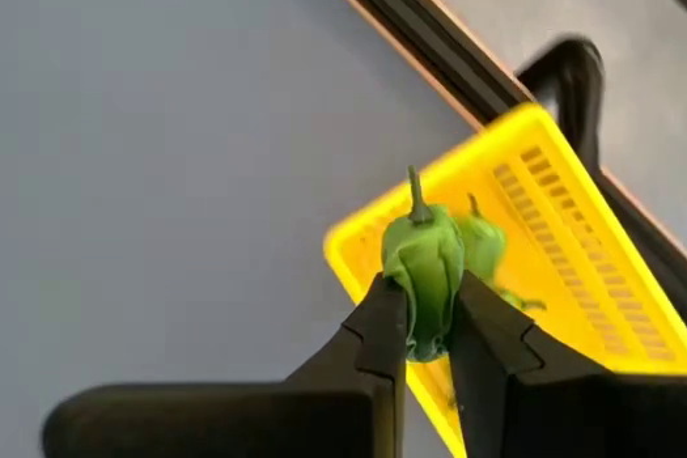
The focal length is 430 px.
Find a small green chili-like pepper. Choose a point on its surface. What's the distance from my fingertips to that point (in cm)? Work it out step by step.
Where the fingertips would meet: pixel (415, 293), depth ≈ 10.9 cm
Small green chili-like pepper: pixel (422, 254), depth ≈ 9.3 cm
Ahead = object depth − fingertip depth = 9.3 − 10.9 = -1.6 cm
Right of the fingertips ≈ 0.0 cm
Down from the fingertips ≈ -1.1 cm
Straight-line distance = √(ahead² + right² + down²) = √((-1.6)² + 0.0² + (-1.1)²) = 1.9 cm
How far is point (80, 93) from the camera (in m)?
0.206
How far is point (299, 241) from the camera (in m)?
0.215
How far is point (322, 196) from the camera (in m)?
0.219
